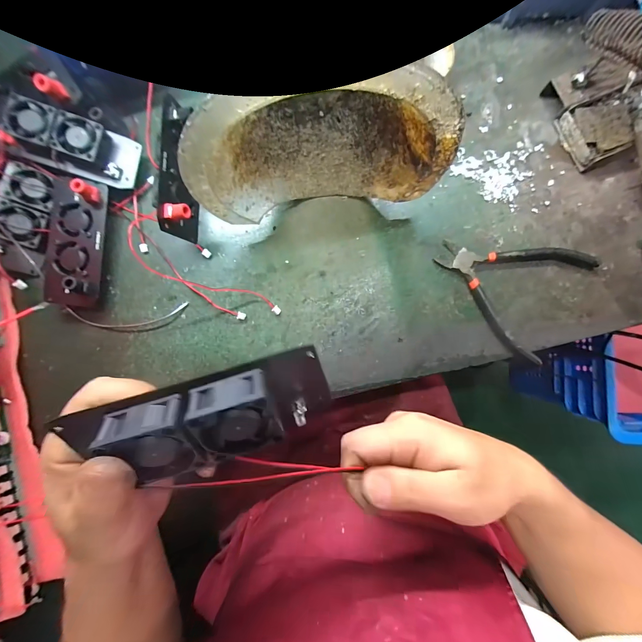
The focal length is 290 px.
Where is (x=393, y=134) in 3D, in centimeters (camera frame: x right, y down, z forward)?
(6.6, -17.2, 27.1)

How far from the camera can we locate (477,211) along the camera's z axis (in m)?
0.326

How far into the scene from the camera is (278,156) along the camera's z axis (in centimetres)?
31.3

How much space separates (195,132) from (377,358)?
0.817 ft

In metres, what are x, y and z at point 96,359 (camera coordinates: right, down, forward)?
(-0.261, 0.045, 0.335)

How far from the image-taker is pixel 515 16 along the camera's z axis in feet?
1.104

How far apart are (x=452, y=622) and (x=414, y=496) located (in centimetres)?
8.7

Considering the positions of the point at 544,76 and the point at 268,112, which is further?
the point at 544,76

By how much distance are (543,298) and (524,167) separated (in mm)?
146

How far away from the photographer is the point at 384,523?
291mm

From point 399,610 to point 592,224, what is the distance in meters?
0.396

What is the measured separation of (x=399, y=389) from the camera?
0.519 meters

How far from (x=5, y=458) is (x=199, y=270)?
0.308 metres

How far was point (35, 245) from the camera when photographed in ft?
1.118

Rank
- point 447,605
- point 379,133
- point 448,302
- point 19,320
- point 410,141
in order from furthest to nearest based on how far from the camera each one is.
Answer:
point 19,320 → point 448,302 → point 379,133 → point 410,141 → point 447,605

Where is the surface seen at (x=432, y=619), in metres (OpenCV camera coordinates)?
(0.069, 0.187, 0.182)

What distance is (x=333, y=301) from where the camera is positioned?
32.5 cm

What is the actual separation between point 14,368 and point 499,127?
62.9cm

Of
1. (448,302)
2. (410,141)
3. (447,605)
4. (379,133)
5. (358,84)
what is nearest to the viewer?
(358,84)

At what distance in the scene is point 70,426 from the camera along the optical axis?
144 millimetres

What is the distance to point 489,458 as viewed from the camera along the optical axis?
0.647ft

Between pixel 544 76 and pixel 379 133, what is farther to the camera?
pixel 544 76
